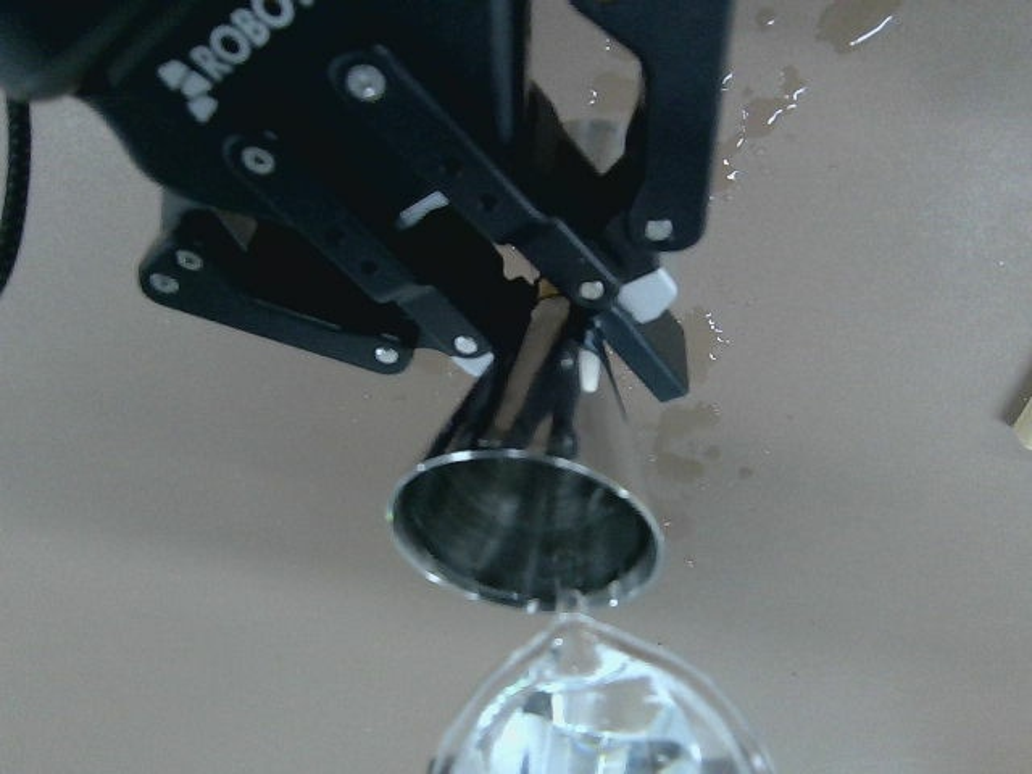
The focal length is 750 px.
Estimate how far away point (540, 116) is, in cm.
13.5
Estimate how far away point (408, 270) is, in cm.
14.2
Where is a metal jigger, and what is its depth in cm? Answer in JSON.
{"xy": [518, 511], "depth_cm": 14.4}
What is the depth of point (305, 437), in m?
0.42
